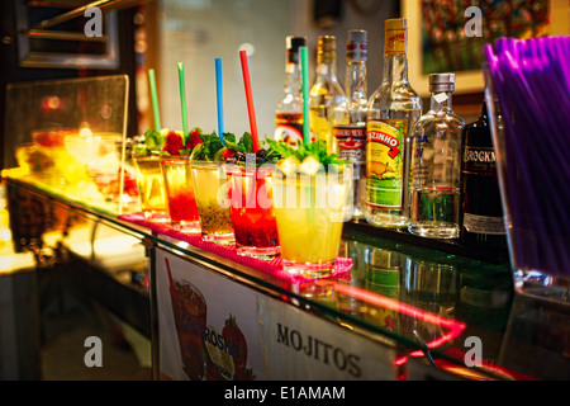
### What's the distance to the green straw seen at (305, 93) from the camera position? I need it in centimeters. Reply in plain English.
The green straw seen at (305, 93) has a depth from the camera of 85.5 cm.

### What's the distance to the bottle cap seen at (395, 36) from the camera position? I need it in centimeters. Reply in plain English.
The bottle cap seen at (395, 36) has a depth from the camera of 95.3 cm.

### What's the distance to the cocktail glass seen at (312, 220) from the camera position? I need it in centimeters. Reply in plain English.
The cocktail glass seen at (312, 220) has a depth from the camera of 80.5 cm.

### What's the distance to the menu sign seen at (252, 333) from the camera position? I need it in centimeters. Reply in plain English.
The menu sign seen at (252, 333) has a depth from the camera of 85.6 cm.

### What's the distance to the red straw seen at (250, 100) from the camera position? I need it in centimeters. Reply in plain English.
The red straw seen at (250, 100) has a depth from the camera of 90.2 cm.

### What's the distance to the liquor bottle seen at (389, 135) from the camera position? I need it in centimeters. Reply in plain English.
The liquor bottle seen at (389, 135) has a depth from the camera of 94.5 cm.

